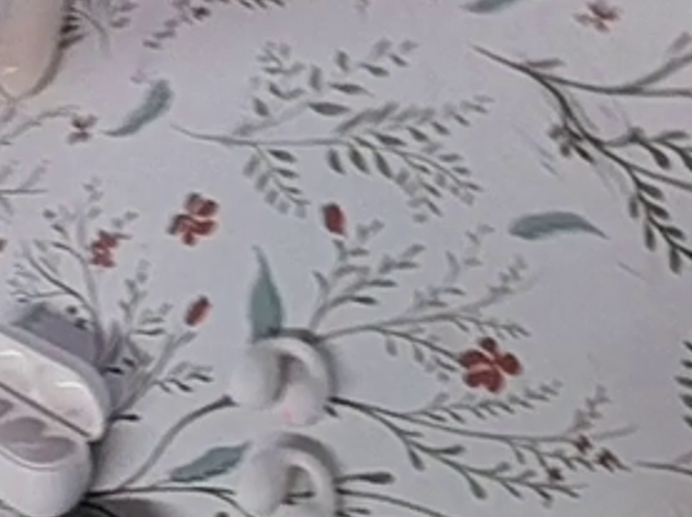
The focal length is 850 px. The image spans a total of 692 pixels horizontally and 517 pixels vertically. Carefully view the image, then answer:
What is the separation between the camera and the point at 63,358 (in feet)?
0.817

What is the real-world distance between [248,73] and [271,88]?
11mm

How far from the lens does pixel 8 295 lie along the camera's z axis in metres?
0.288

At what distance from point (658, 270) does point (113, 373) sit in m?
0.162

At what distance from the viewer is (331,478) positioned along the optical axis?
0.213m

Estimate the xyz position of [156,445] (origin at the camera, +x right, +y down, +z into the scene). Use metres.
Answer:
(-0.057, 0.053, 0.243)

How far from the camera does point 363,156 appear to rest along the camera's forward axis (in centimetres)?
24.1

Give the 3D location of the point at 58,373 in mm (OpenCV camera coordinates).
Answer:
(-87, 32, 246)

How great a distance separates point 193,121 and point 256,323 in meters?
0.074

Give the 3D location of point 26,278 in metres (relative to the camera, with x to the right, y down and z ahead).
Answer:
(-0.112, 0.004, 0.286)

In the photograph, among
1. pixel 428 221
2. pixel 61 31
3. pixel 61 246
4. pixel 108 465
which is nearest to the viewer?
pixel 428 221

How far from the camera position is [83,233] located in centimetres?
27.9

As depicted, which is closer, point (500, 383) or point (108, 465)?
point (500, 383)

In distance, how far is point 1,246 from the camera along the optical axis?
0.296 meters

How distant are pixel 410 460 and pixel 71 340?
0.124m

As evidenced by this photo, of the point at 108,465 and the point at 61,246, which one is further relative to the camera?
the point at 61,246

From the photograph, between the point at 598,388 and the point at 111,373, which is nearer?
the point at 598,388

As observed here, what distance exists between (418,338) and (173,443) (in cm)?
7.9

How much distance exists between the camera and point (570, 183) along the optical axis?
0.213 meters

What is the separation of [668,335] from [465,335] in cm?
5.1

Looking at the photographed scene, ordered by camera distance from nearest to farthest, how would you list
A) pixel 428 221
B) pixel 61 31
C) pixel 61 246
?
pixel 428 221, pixel 61 246, pixel 61 31

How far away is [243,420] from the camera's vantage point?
23.2 cm

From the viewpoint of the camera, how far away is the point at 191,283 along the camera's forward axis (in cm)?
25.3
